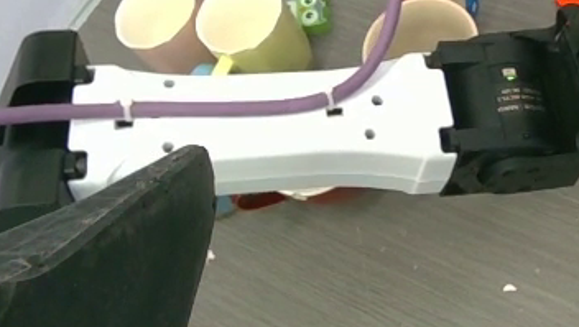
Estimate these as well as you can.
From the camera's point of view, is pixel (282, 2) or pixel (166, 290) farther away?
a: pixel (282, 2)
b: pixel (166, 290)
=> a: pixel (282, 2)
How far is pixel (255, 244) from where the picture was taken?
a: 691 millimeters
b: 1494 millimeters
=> a: 691 millimeters
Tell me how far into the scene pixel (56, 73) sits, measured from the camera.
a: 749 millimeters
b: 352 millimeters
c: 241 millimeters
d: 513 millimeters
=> b: 352 millimeters
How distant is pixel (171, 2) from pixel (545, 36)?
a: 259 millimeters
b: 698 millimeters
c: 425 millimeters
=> c: 425 millimeters
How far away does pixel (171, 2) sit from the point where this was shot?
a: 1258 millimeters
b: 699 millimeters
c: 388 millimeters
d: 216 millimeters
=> b: 699 millimeters
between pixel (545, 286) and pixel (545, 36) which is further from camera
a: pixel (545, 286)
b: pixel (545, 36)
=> a: pixel (545, 286)
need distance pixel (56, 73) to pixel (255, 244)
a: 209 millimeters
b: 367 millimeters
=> b: 367 millimeters
